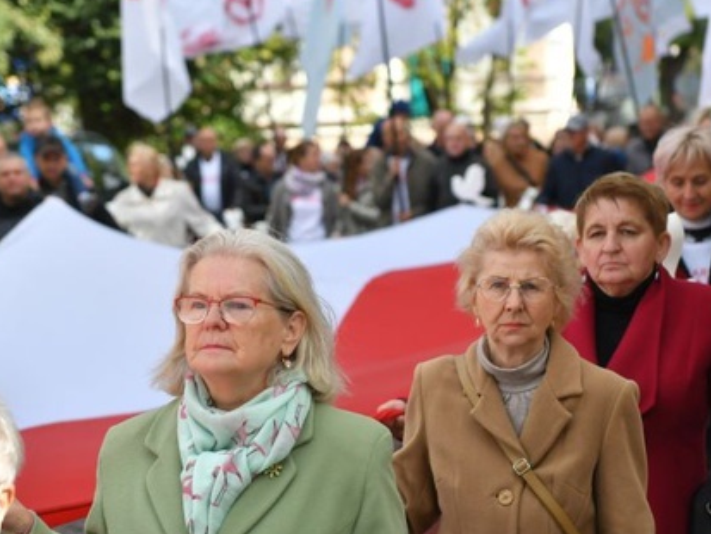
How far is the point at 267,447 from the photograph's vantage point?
365 cm

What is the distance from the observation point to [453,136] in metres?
17.5

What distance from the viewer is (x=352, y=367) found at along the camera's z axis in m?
8.41

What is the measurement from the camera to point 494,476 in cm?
458

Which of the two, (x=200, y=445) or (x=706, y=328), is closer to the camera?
(x=200, y=445)

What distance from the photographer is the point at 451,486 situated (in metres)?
4.61

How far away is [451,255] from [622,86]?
26878mm

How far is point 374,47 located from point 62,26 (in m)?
20.5

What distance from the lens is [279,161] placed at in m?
25.6

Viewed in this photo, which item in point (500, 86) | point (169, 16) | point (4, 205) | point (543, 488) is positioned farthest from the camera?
point (500, 86)

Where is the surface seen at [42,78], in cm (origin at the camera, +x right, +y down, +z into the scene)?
(-597, -359, 3994)

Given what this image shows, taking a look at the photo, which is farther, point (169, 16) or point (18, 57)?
point (18, 57)

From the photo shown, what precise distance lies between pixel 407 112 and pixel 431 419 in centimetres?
1528

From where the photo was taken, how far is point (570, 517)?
454cm

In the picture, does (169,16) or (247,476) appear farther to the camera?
(169,16)

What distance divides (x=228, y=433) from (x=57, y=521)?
238 centimetres

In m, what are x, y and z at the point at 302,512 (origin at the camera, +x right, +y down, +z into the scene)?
(-0.09, 0.43, 3.64)

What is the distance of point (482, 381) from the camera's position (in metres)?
4.68

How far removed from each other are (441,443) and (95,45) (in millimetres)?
35146

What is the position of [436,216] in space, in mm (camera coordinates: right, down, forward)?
(461, -289, 11996)

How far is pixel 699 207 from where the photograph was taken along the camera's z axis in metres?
6.59

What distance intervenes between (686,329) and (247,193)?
16.9m

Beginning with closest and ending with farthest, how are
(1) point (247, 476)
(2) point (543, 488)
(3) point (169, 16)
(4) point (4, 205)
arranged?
(1) point (247, 476) → (2) point (543, 488) → (4) point (4, 205) → (3) point (169, 16)
